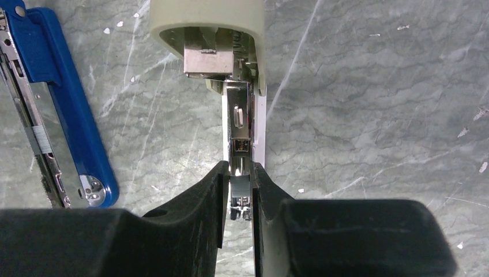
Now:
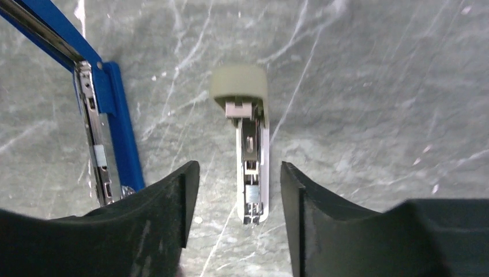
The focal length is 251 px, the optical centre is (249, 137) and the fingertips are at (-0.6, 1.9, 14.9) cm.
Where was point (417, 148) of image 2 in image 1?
[466, 114]
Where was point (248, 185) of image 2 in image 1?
[237, 170]
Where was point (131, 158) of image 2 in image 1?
[90, 139]
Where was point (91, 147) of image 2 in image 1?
[28, 129]
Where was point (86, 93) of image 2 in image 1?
[8, 53]
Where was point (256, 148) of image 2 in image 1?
[247, 121]
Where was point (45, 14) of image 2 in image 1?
out of view
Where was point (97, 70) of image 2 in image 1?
[17, 19]
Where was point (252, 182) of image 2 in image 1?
[243, 166]
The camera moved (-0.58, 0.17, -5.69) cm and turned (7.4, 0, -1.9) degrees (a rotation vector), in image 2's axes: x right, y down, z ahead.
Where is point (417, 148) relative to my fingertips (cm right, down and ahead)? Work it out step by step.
In image 1: (466, 114)
Lens distortion: small
Without the rotation = (466, 114) rotated by (-7.4, 0, 1.9) degrees = (466, 154)
Shift in x = 466 - 417 = 49 px
Pixels from centre = 466 - 249 = 217 px
Depth = (focal length * move right - pixels from centre * move ahead) / shift = (251 * (-0.58) - 217 * (-5.69)) / 49 = (-145.58 - (-1234.73)) / 49 = 1089.15 / 49 = 22.2 cm
Right of the camera ~ 15.1 cm
Down from the camera ~ 1.0 cm
Offset = (right, down, depth) - fingertips = (15.1, 1.0, 22.2) - (-0.6, 1.9, 14.9) = (15.7, -0.9, 7.3) cm
Would the fingertips close on that exact spot? no
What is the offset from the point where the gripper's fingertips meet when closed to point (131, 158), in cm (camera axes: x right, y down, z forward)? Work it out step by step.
In image 1: (90, 139)
Lens distortion: small
Without the rotation = (90, 139) rotated by (-7.4, 0, 1.9) degrees = (88, 166)
Shift in x = 88 - 131 = -43 px
Pixels from centre = 88 - 249 = -161 px
Depth = (focal length * move right - pixels from centre * move ahead) / shift = (251 * (-0.58) - (-161) * (-5.69)) / (-43) = (-145.58 - 916.09) / (-43) = -1061.67 / (-43) = 24.7 cm
Right of the camera = (x - centre x) * depth / focal length = (131 - 249) * 24.7 / 251 = -11.6 cm
Down from the camera = (y - centre y) * depth / focal length = (158 - 137) * 24.7 / 251 = 2.1 cm
Offset = (right, down, depth) - fingertips = (-11.6, 2.1, 24.7) - (-0.6, 1.9, 14.9) = (-11.0, 0.2, 9.8) cm
Would the fingertips close on that exact spot? no
